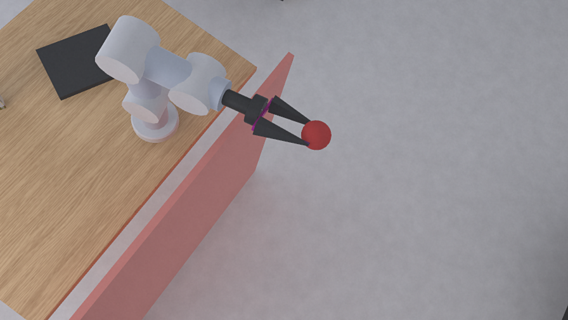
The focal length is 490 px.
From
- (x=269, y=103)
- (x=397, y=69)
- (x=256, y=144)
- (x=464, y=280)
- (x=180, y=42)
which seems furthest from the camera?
(x=397, y=69)

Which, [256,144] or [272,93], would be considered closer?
[272,93]

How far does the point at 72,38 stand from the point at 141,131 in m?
0.366

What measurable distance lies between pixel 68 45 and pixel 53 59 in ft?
0.200

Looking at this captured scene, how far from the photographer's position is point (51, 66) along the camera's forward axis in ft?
4.606

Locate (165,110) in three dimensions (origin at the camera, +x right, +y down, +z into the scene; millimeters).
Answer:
(-319, -134, 1315)

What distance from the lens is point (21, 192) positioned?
1.301 metres

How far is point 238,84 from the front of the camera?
1502 mm

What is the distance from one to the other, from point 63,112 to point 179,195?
47.2 cm

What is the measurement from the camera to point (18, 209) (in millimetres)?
1286

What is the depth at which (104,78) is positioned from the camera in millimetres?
1418

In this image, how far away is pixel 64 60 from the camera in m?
1.416

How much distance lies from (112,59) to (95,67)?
465 mm

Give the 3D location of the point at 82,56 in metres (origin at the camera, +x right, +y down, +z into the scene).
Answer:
(-0.590, -0.302, 1.429)

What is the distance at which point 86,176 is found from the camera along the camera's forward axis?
1.342 metres

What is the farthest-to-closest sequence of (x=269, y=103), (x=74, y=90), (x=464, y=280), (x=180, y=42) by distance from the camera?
(x=464, y=280), (x=180, y=42), (x=74, y=90), (x=269, y=103)

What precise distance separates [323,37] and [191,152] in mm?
986

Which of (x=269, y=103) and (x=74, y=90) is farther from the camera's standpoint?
(x=74, y=90)

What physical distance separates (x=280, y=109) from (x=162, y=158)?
427 millimetres

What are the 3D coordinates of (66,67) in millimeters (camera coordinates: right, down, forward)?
(-630, -267, 1410)

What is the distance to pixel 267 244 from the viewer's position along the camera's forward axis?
2.298 m

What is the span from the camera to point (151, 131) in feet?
4.511

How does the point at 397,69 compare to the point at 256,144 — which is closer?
the point at 256,144
